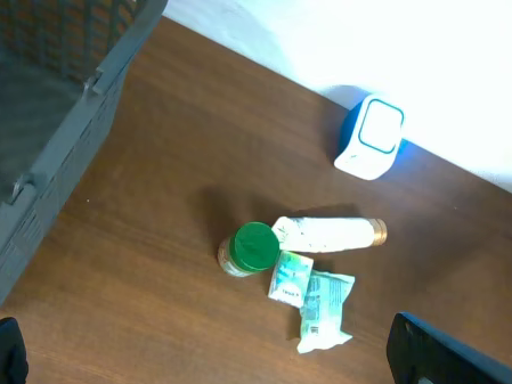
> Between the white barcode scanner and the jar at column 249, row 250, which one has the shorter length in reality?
the jar
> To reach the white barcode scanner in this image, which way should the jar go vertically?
up
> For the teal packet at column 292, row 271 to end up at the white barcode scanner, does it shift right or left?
right
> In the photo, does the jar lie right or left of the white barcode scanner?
left
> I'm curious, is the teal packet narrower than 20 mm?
nope
